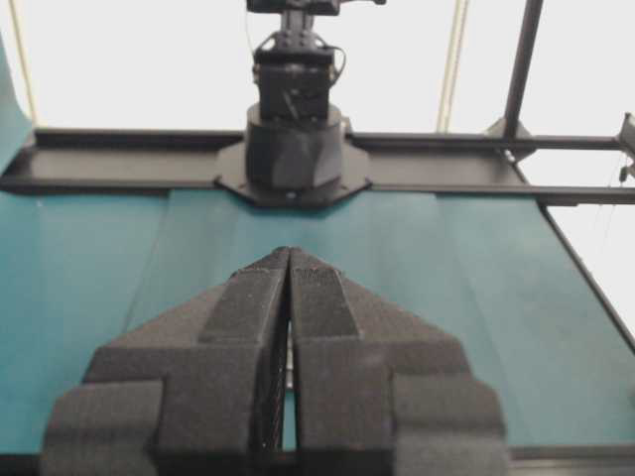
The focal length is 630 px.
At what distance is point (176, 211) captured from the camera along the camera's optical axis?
702 millimetres

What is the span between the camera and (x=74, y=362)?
48.6 centimetres

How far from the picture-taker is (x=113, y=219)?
684 millimetres

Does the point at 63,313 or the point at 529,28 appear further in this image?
the point at 529,28

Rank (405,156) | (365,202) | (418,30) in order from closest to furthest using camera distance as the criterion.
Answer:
(365,202)
(405,156)
(418,30)

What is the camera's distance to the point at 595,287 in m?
0.589

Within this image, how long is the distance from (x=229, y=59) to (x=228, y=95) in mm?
64

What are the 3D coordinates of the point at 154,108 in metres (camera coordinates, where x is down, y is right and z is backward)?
(-0.228, -0.274, -1.143)

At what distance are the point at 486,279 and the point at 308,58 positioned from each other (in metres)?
0.285

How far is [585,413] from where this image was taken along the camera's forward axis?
460 mm

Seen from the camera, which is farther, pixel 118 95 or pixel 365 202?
pixel 118 95

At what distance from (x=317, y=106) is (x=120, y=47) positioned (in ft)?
1.807

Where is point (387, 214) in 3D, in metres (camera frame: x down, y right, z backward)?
(-0.022, 0.092, -0.712)

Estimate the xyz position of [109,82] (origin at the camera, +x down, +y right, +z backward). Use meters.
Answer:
(-0.270, -0.349, -1.122)

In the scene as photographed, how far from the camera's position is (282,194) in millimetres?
720

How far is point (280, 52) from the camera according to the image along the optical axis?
64.2cm

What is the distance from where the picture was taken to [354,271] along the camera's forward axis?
2.002 feet

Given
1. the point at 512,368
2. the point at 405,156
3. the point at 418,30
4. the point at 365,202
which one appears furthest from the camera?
the point at 418,30

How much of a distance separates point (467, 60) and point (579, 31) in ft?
0.812

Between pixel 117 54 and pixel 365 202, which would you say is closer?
pixel 365 202

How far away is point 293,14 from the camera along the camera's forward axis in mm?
638

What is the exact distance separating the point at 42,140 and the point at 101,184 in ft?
0.620

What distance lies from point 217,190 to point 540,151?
0.477 m
